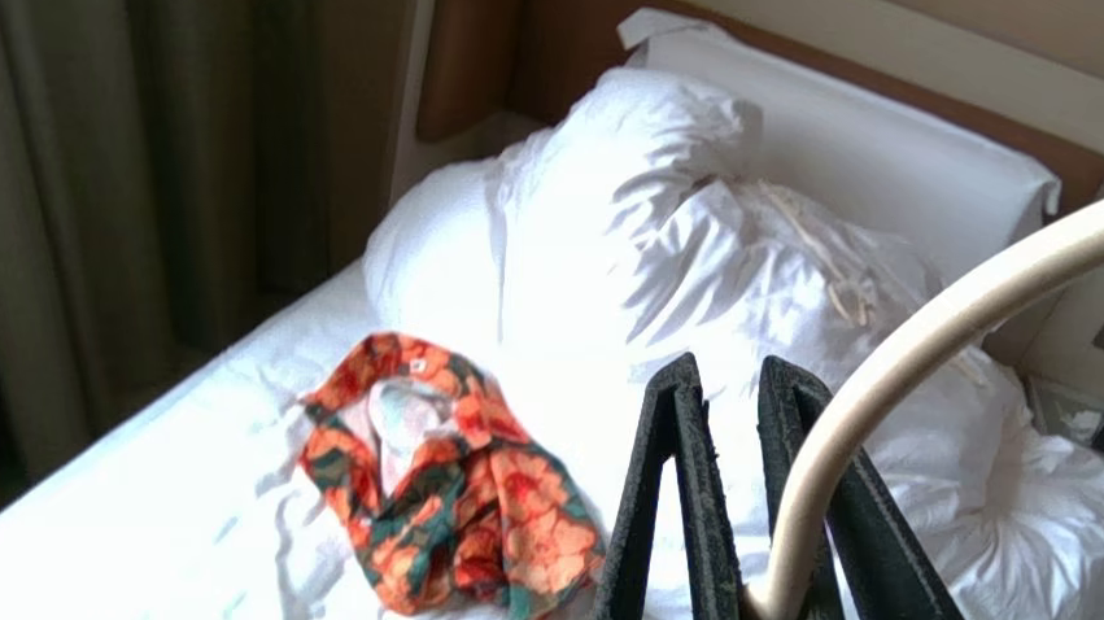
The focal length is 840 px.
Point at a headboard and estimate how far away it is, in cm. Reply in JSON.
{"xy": [527, 14], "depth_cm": 146.8}
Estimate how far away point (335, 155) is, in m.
1.90
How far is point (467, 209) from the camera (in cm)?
113.1
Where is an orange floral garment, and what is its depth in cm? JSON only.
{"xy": [452, 498], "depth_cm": 87.1}
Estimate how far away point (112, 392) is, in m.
1.65
